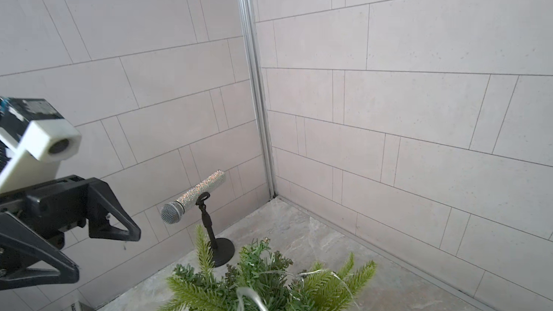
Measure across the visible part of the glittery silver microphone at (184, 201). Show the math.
True size ≈ 21.6 cm
Edge pixels: (163, 220), (221, 170)
Size in the image = √((221 − 163)² + (220 − 170)²) = 77 px
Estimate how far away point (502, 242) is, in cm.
51.8
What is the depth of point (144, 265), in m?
0.837
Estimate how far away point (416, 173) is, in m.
0.591
